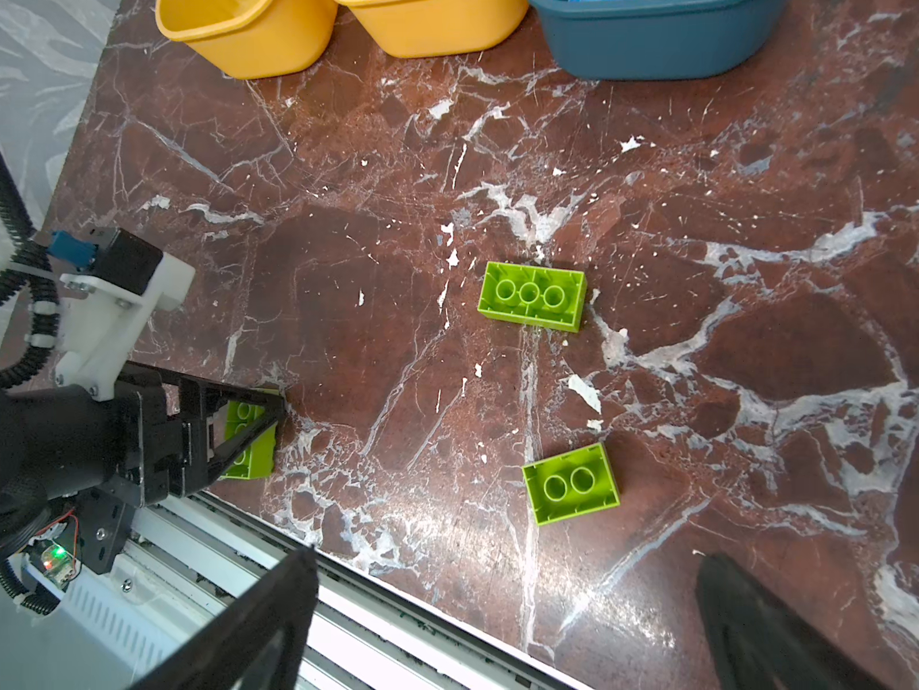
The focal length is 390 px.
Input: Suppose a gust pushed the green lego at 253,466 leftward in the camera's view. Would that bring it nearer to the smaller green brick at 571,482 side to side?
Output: no
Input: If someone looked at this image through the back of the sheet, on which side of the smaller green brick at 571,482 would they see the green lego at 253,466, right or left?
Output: right
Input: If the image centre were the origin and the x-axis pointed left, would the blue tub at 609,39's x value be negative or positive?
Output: negative
